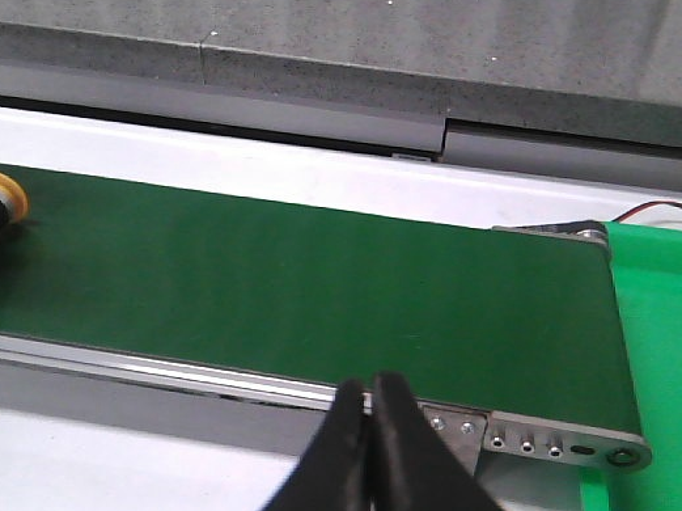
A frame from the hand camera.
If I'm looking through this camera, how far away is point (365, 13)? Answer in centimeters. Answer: 66.7 cm.
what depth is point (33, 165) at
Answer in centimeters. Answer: 60.9 cm.
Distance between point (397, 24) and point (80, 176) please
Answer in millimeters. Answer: 349 mm.
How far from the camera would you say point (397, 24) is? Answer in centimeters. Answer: 64.9 cm.
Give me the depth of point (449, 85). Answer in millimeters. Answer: 567 mm.
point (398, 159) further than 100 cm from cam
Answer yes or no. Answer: No.
